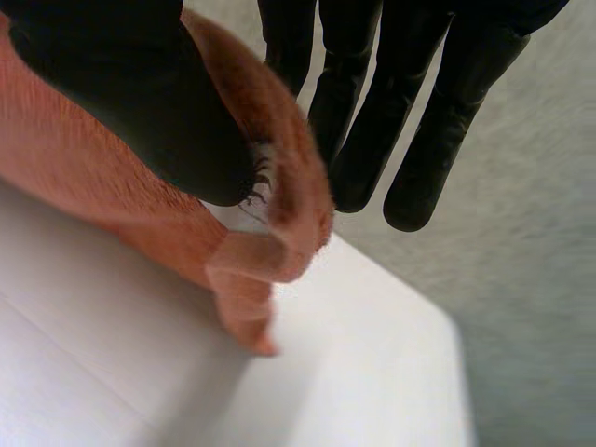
| the spot at column 293, row 429 or the spot at column 561, row 211 farther away | The spot at column 561, row 211 |
| line length the spot at column 512, row 215 to the spot at column 496, row 133 | 150 mm |
| the spot at column 496, row 133 depth estimate | 626 mm |
| estimated depth of the spot at column 485, row 372 | 751 mm |
